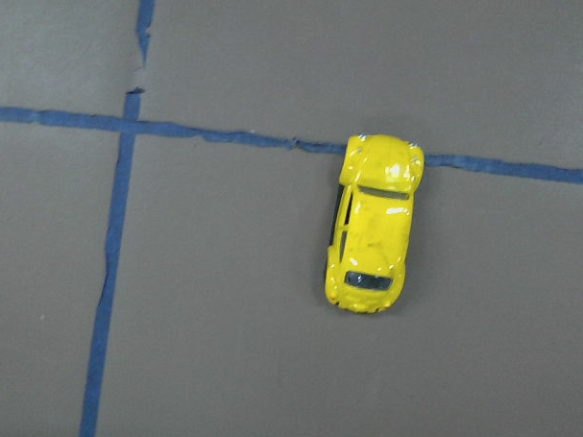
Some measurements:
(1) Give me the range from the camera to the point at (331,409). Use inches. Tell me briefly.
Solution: That's 11.0 in.
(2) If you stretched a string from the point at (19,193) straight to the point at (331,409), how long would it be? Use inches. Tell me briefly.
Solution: roughly 9.5 in
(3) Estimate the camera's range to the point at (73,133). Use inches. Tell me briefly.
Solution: About 11.4 in.
